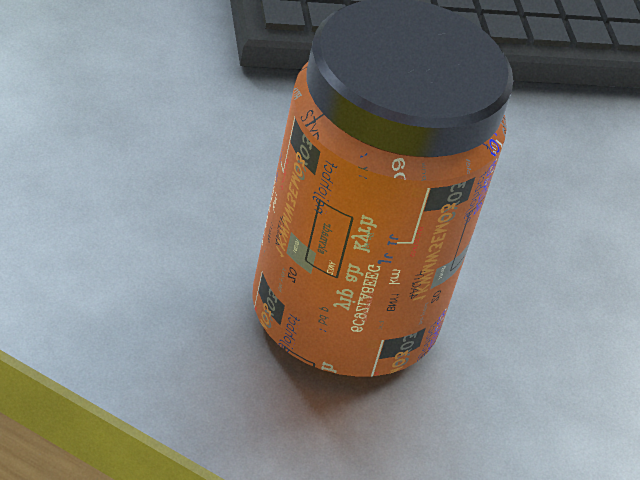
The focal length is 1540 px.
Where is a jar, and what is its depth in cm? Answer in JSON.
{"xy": [380, 184], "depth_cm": 44.9}
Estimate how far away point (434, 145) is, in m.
0.442
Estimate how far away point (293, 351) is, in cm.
50.7
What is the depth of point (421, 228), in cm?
46.2
